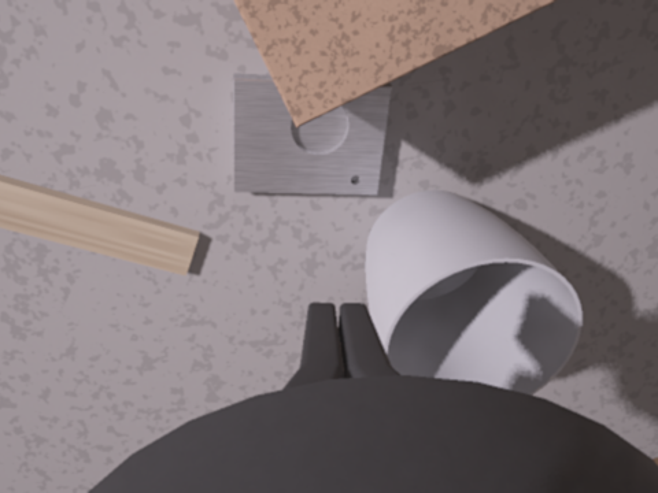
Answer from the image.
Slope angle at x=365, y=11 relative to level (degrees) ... 0
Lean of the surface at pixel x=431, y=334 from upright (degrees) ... 8
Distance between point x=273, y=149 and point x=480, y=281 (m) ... 0.13
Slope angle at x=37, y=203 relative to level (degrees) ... 0
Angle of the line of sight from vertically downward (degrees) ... 31
